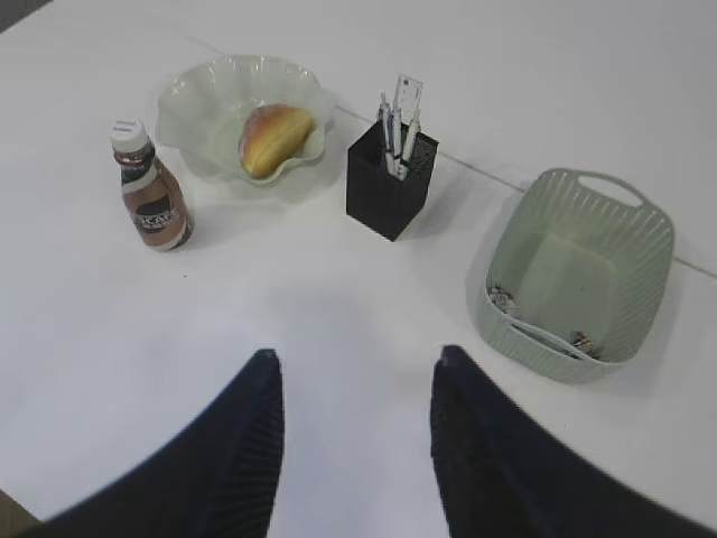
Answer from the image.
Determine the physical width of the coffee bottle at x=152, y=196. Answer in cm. ~5.2 cm
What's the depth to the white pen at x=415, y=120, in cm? ~58.9 cm
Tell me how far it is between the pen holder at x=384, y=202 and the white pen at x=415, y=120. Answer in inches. ~3.7 in
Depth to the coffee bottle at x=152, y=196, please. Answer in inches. ~21.8 in
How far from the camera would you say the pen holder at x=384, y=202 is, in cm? ~60.5 cm
